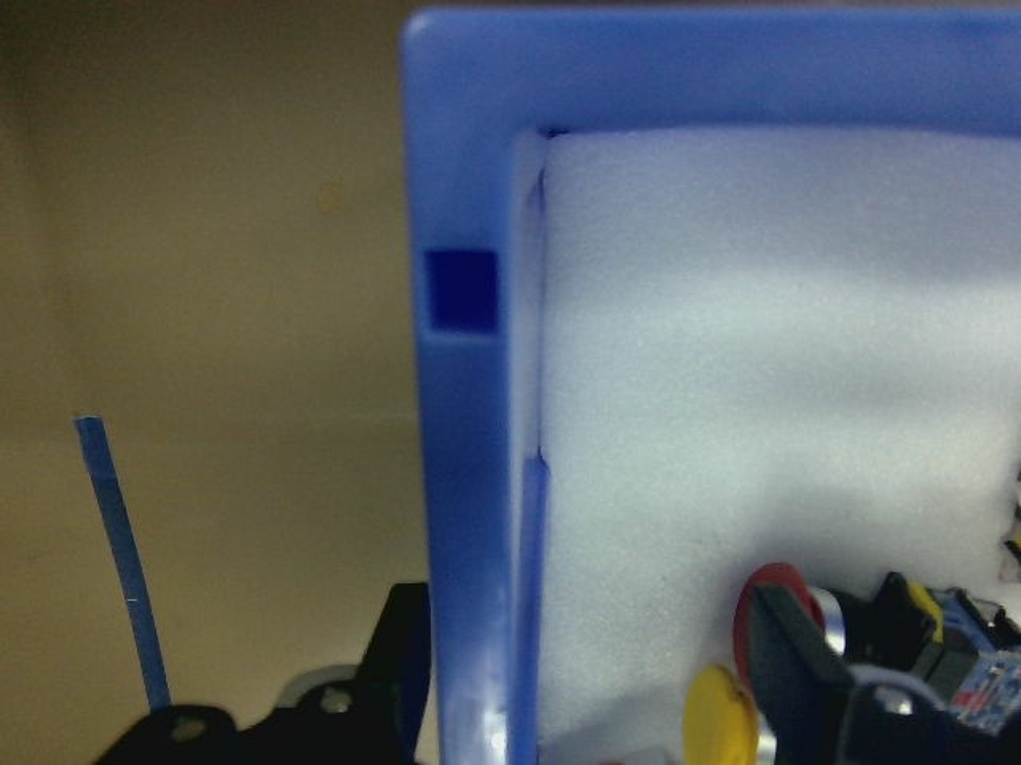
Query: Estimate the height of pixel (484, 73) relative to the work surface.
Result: About 0.137 meters.
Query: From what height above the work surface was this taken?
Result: About 0.219 meters.
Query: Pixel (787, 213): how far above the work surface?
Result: About 0.027 meters.
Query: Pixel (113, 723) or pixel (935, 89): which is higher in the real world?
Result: Pixel (935, 89).
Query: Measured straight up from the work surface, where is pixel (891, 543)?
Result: About 0.028 meters.
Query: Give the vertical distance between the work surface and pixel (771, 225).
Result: About 0.027 meters.
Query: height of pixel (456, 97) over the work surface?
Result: About 0.137 meters.
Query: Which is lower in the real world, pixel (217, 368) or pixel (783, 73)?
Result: Pixel (217, 368).
